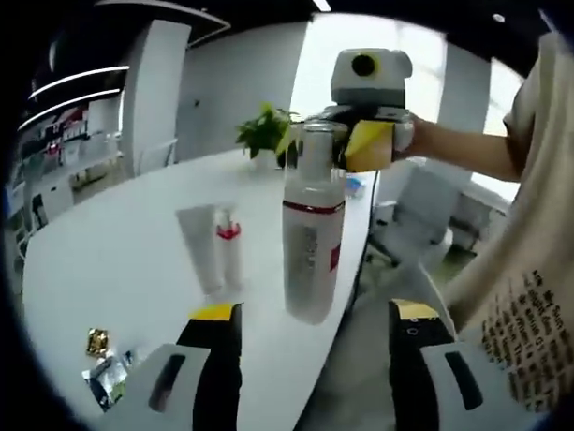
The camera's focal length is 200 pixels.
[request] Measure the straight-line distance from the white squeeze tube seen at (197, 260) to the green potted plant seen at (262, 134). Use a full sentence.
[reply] A string stretched from the white squeeze tube seen at (197, 260) to the green potted plant seen at (262, 134) would measure 0.845 meters.
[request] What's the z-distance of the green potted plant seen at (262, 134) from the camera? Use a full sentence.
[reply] The depth at the green potted plant seen at (262, 134) is 0.964 meters.
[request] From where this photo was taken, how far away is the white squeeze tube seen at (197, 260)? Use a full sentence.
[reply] From the viewpoint of this photo, the white squeeze tube seen at (197, 260) is 0.270 meters away.
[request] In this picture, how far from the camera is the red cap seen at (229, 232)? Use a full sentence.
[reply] From the viewpoint of this photo, the red cap seen at (229, 232) is 0.312 meters away.
